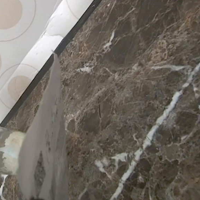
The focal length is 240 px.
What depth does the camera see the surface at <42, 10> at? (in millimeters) Approx. 378 millimeters.
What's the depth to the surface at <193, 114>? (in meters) Approx. 0.258 meters.
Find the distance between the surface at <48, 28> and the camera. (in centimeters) Approx. 40.7 centimeters.
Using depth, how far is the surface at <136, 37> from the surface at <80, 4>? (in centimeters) Approx. 13.6 centimeters.
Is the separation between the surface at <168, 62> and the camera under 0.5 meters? Yes.
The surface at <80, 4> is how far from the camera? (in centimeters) Approx. 39.4 centimeters.
